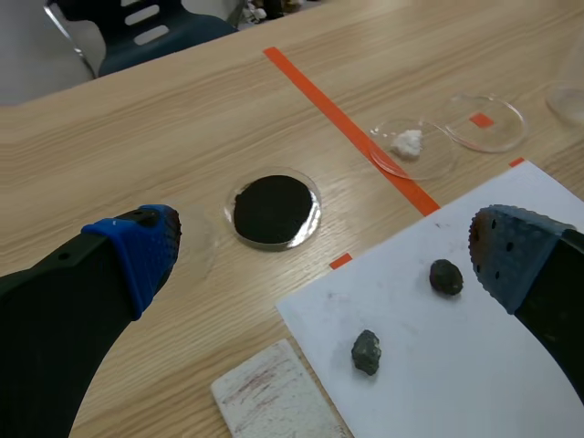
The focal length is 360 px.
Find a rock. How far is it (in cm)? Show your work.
Position in the image: (366, 351)
Edge pixels: (359, 369), (375, 337)
Size in the image = √((375 − 359)² + (369 − 337)²) = 36 px
Physical size ≈ 2.4 cm
Depth = focal length × physical size ÷ size in the image = 360 × 2.4 ÷ 36 = 24.0 cm
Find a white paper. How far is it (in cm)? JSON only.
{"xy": [465, 373], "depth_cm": 25.3}
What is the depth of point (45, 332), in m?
0.065
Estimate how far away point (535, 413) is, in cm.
23.7
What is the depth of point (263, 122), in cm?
40.9
